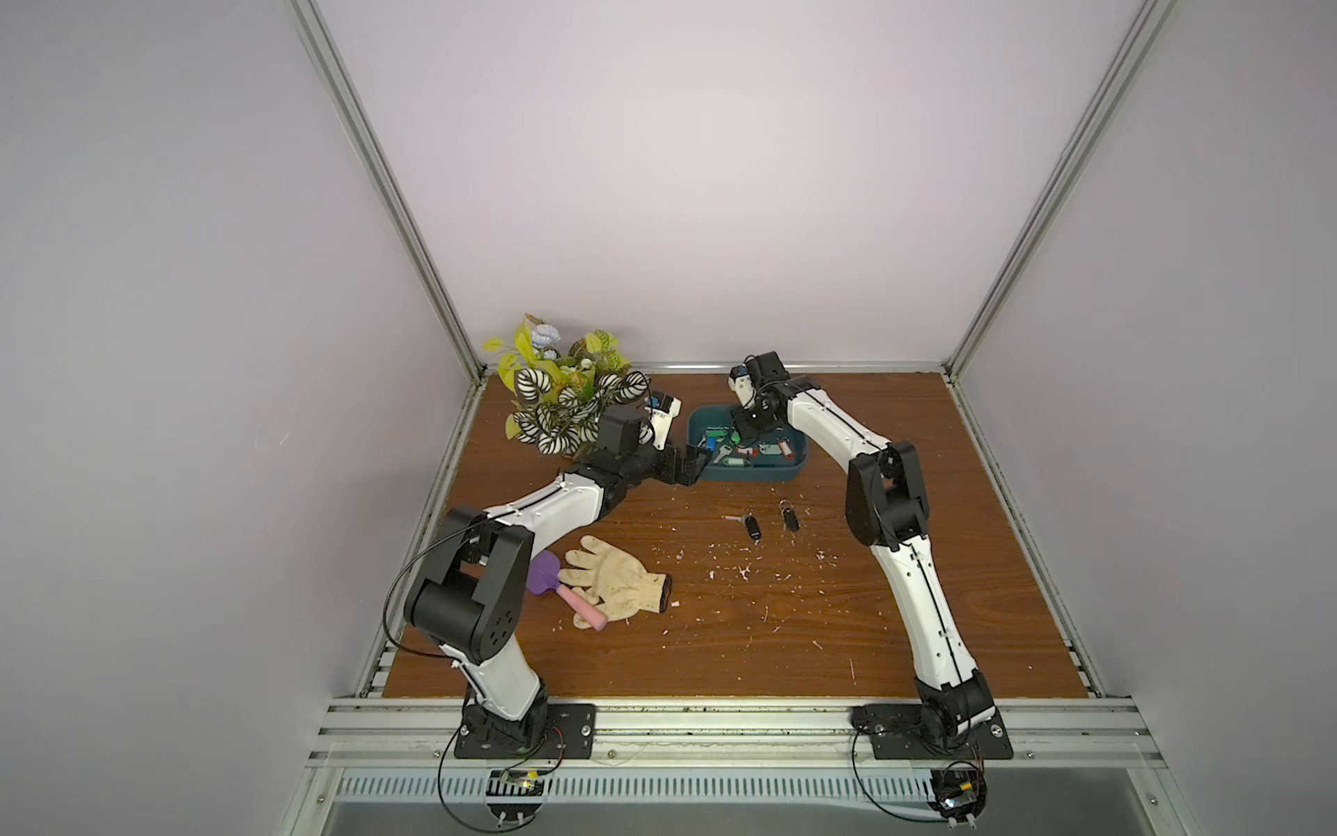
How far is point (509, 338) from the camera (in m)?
0.94
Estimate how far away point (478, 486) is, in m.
1.06
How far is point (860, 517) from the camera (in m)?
0.68
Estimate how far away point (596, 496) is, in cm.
66.3
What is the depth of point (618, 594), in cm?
88.2
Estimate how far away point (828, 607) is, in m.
0.88
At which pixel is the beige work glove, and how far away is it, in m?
(600, 575), 0.900 m
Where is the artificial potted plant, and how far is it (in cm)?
(567, 398), 87.4 cm
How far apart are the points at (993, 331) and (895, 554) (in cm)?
72.8
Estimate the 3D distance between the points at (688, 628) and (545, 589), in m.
0.26
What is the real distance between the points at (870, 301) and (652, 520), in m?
0.66
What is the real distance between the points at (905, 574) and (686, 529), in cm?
42.1
